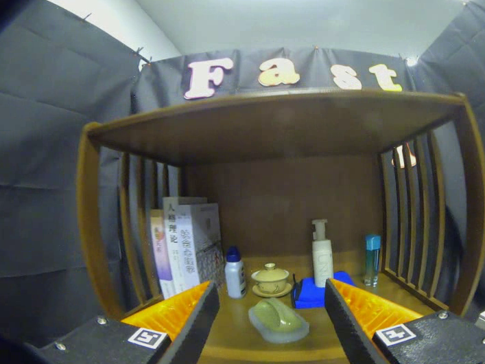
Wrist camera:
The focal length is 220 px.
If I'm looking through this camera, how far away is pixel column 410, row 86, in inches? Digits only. 41.4
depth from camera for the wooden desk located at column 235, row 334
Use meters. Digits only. 0.296
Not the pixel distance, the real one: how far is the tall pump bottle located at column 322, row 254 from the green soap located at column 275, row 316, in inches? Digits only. 8.1
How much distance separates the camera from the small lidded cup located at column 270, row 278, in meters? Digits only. 0.432
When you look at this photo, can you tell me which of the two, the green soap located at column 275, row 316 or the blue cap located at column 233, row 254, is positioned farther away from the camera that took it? blue cap
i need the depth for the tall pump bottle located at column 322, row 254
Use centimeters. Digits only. 44.5
